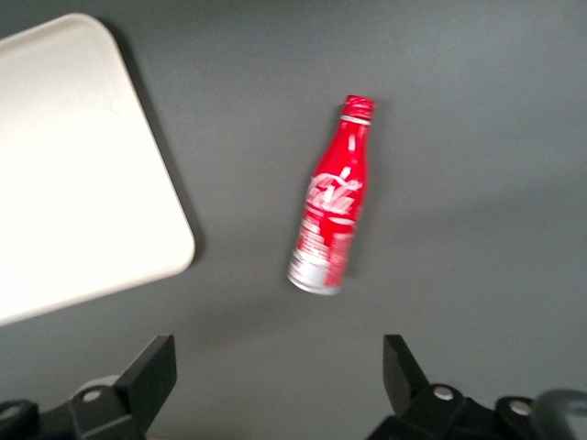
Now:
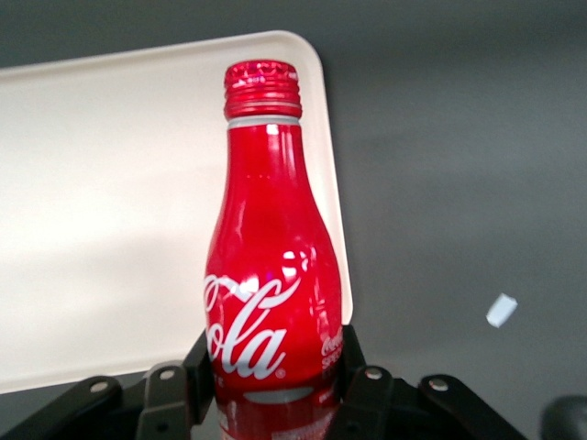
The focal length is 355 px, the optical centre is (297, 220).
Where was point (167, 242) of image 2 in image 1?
[39, 206]
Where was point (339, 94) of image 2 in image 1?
[138, 57]
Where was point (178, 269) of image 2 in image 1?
[53, 226]
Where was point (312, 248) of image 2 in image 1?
moved
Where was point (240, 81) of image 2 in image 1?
moved
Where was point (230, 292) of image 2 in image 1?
moved
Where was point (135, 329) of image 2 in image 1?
[35, 278]
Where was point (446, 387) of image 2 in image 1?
on the gripper
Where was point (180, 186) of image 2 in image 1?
[35, 160]
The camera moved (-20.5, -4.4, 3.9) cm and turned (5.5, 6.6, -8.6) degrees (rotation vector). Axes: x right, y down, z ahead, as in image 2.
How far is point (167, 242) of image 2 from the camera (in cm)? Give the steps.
Same point in image 1: (39, 206)
Lens distortion: small
Corrected for the turn = (39, 206) rotated by (-5.5, -6.6, 8.6) degrees = (-25, 195)
Parallax in x = -25 - 167 = -192 px
Pixels from centre = -25 - 297 = -322 px
Depth = (focal length * move right - pixels from centre * move ahead) / parallax = (355 * (-20.5) - (-322) * 3.9) / (-192) = (-7277.5 - (-1255.8)) / (-192) = -6021.7 / (-192) = 31.4 cm
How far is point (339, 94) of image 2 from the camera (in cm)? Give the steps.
Same point in image 1: (138, 57)
Lens distortion: small
Corrected for the turn = (138, 57) rotated by (-5.5, -6.6, 8.6) degrees = (119, 64)
Parallax in x = 119 - 339 = -220 px
Pixels from centre = 119 - 297 = -178 px
Depth = (focal length * move right - pixels from centre * move ahead) / parallax = (355 * (-20.5) - (-178) * 3.9) / (-220) = (-7277.5 - (-694.2)) / (-220) = -6583.3 / (-220) = 29.9 cm
